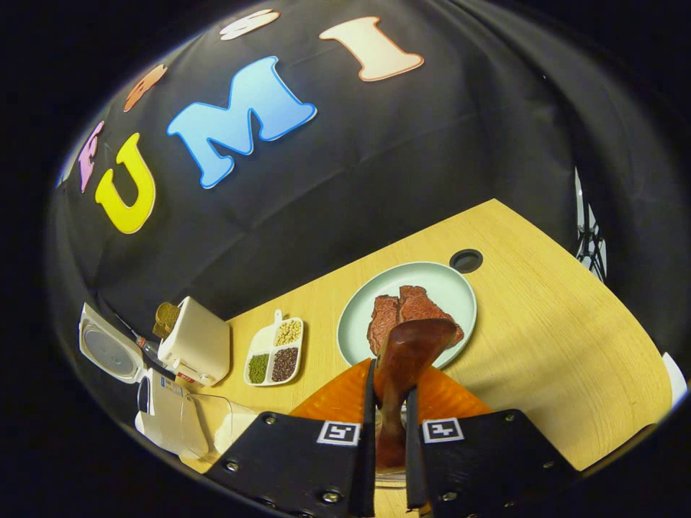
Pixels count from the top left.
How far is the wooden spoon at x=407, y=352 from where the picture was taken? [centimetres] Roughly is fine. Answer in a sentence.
The wooden spoon at x=407, y=352 appears at a camera distance of 8 centimetres.
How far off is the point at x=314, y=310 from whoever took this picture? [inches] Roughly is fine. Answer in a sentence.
The point at x=314, y=310 sits 17 inches from the camera.
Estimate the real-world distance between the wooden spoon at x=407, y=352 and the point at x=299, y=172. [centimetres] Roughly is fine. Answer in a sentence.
The actual distance between the wooden spoon at x=407, y=352 and the point at x=299, y=172 is close to 51 centimetres.
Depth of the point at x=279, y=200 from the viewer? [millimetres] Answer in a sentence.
Seen from the camera, the point at x=279, y=200 lies at a depth of 527 millimetres.
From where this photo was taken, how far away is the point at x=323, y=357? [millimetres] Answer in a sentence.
Relative to the camera, the point at x=323, y=357 sits at a depth of 331 millimetres.
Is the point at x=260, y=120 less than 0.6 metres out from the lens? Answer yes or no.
yes
